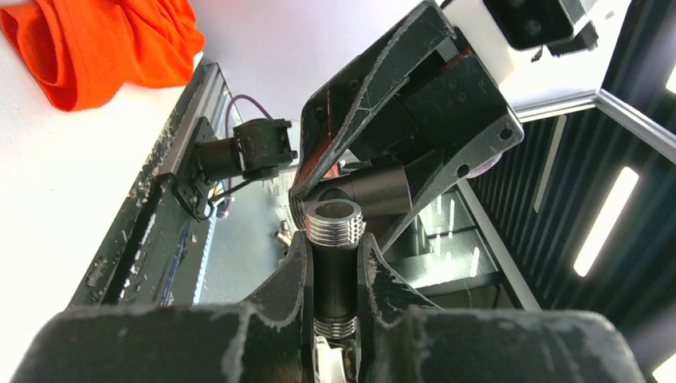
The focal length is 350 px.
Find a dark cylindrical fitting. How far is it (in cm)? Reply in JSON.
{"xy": [217, 152], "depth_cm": 51.8}
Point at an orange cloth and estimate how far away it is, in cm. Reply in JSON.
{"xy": [92, 44], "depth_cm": 31.7}
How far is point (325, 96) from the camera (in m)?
0.22
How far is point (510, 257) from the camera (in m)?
4.27
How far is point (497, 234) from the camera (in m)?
4.48
